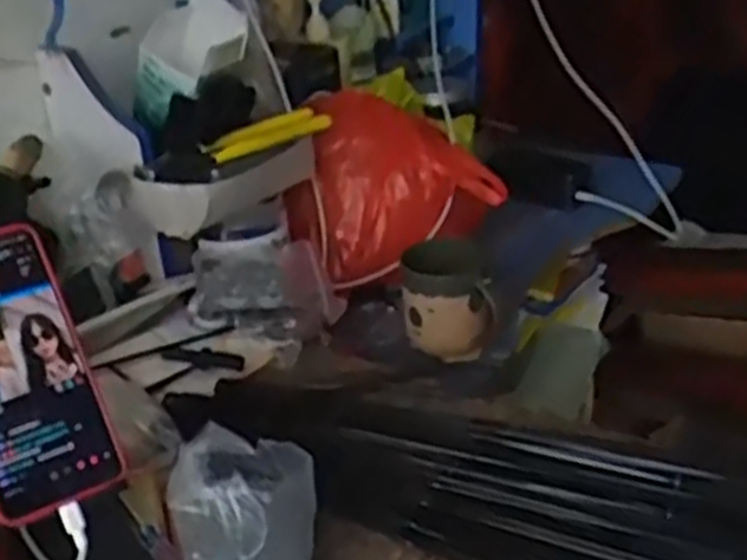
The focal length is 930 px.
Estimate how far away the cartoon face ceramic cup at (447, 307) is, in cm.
89.7
